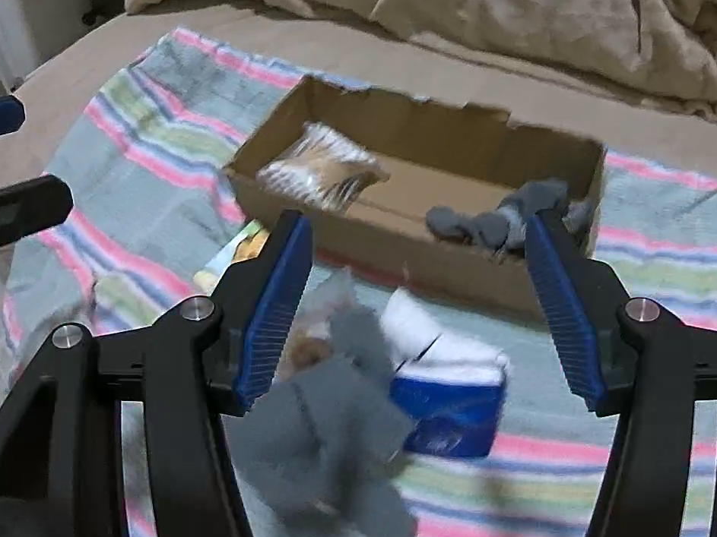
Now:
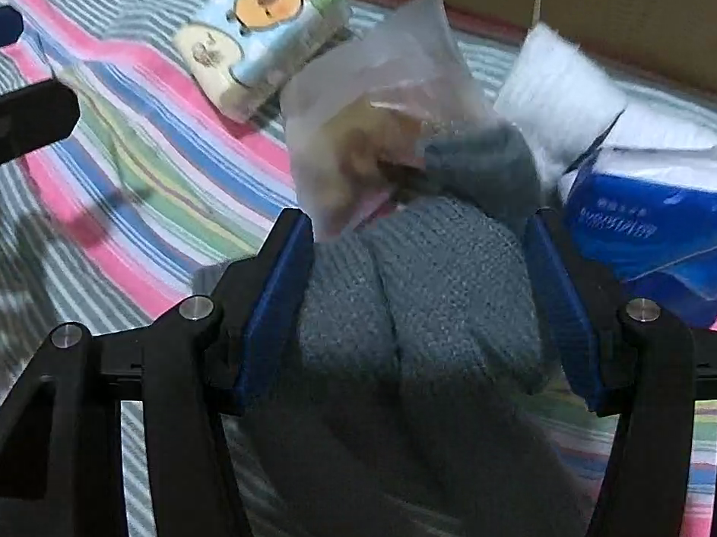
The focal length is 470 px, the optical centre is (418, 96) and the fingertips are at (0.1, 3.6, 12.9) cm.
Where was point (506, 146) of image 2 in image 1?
[377, 348]
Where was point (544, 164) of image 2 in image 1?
[395, 360]
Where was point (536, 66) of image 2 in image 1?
[391, 315]
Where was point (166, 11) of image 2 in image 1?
[178, 247]
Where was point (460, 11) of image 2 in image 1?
[366, 267]
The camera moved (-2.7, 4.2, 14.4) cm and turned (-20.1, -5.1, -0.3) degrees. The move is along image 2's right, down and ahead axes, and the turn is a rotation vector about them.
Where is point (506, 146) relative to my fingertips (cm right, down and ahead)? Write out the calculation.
Match in image 1: (377, 348)
Lens distortion: too large to triangulate
Estimated depth ≈ 11.4 cm
Right of the camera = (x − centre x) × depth ÷ focal length = (506 − 418) × 11.4 ÷ 470 = 2.1 cm
Down from the camera = (y − centre y) × depth ÷ focal length = (146 − 96) × 11.4 ÷ 470 = 1.2 cm
From the fingertips = (right, down, depth) − fingertips = (2.1, 1.2, 11.4) − (0.1, 3.6, 12.9) = (2.0, -2.4, -1.5) cm
Is that point where the fingertips would close? no
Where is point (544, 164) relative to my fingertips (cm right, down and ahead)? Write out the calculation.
Match in image 1: (395, 360)
Lens distortion: too large to triangulate
Estimated depth ≈ 13.5 cm
Right of the camera ≈ 3.8 cm
Down from the camera ≈ 2.0 cm
From the fingertips = (right, down, depth) − fingertips = (3.8, 2.0, 13.5) − (0.1, 3.6, 12.9) = (3.7, -1.6, 0.6) cm
Is that point where the fingertips would close? maybe
